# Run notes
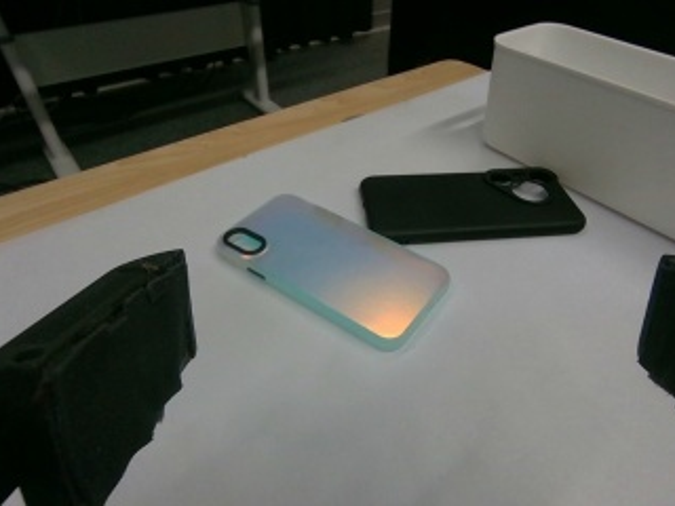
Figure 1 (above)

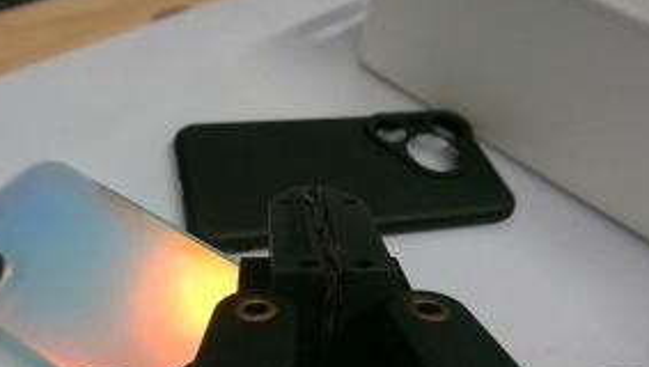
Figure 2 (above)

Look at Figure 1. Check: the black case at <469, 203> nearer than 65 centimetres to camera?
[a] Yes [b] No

[a]

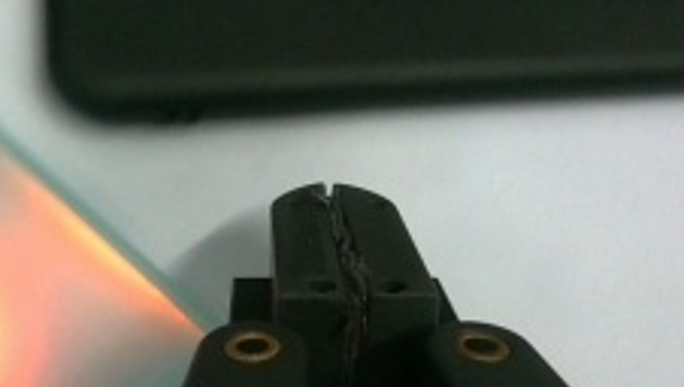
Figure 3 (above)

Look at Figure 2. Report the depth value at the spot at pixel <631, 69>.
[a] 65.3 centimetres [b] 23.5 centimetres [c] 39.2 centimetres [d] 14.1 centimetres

[b]

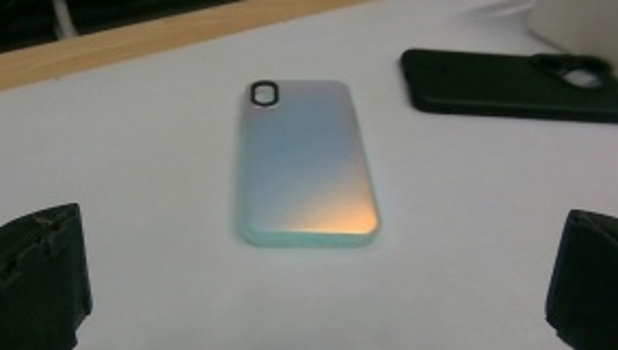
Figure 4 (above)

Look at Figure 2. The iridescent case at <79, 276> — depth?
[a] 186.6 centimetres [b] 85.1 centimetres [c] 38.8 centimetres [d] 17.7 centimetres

[d]

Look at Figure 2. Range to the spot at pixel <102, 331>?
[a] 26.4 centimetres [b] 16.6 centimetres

[b]

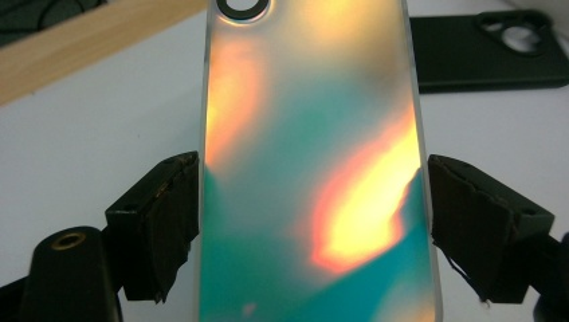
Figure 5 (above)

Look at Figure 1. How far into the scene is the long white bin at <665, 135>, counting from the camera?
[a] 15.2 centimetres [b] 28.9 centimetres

[b]

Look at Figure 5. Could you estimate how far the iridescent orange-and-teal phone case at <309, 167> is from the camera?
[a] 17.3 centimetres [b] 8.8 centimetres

[b]

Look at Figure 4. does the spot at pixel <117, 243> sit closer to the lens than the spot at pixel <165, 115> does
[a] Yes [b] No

[a]

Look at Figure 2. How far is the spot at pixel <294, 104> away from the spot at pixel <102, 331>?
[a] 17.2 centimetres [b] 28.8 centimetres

[a]

